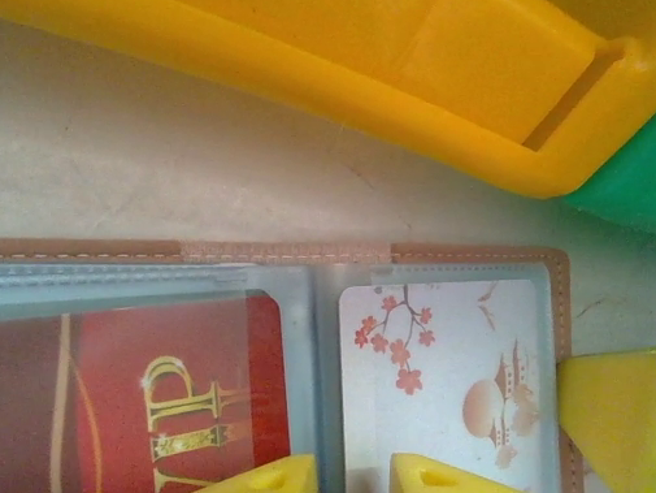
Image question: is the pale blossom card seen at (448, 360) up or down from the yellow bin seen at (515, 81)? down
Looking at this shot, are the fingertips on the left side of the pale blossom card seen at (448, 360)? Yes
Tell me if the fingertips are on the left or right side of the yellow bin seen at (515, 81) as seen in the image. left
